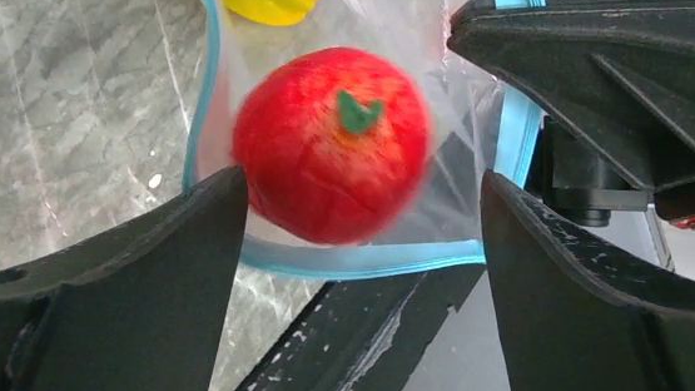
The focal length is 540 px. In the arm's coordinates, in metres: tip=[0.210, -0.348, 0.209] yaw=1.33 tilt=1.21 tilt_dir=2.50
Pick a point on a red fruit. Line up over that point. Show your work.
Red fruit: pixel (333, 119)
Where the gripper would land: (363, 180)
Error right in the picture ~ -0.009 m
Error up in the picture ~ 0.016 m
Picture right, in the arm's axes = (cos(yaw), sin(yaw)) = (cos(1.33), sin(1.33)) = (0.238, 0.971)
Picture up, in the arm's axes = (-sin(yaw), cos(yaw)) = (-0.971, 0.238)
Move = error right * picture right + error up * picture up = -0.009 * (0.238, 0.971) + 0.016 * (-0.971, 0.238) = (-0.018, -0.005) m
New position = tip + move = (0.210, -0.348) + (-0.018, -0.005) = (0.192, -0.353) m
Distance to move = sqrt((-0.018)**2 + (-0.005)**2) = 0.019 m
Lined up before moving (within 0.02 m)? 0.019 < 0.02, so yes
